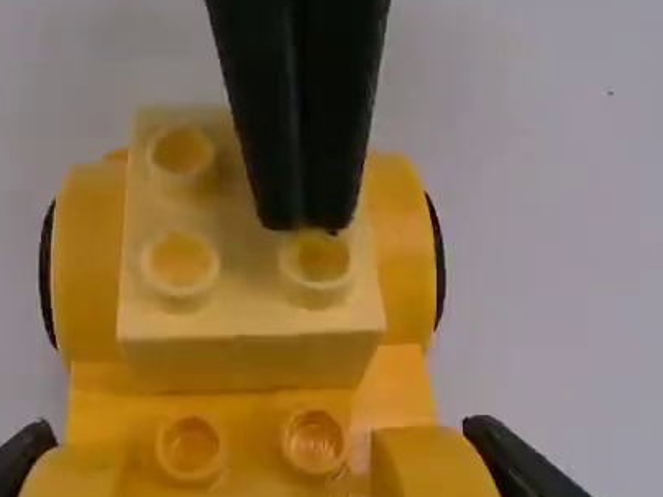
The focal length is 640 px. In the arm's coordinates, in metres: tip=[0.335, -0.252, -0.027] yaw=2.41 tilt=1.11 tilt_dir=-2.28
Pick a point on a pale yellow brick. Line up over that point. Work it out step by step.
Pale yellow brick: pixel (256, 355)
Spot straight below the gripper: (263, 455)
Offset right in the picture ≈ 0.000 m
Offset up in the picture ≈ 0.005 m
Picture right, in the arm's axes = (cos(yaw), sin(yaw)) = (cos(2.41), sin(2.41)) = (-0.744, 0.668)
Picture up, in the arm's axes = (-sin(yaw), cos(yaw)) = (-0.668, -0.744)
Move = offset right × picture right + offset up × picture up = 0.000 × (-0.744, 0.668) + 0.005 × (-0.668, -0.744) = (-0.003, -0.004) m
New position = tip + move = (0.335, -0.252) + (-0.003, -0.004) = (0.332, -0.256) m
Distance to move = √((-0.003)² + (-0.004)²) = 0.005 m
Lined up before moving (within 0.02 m)? 0.005 < 0.02, so yes
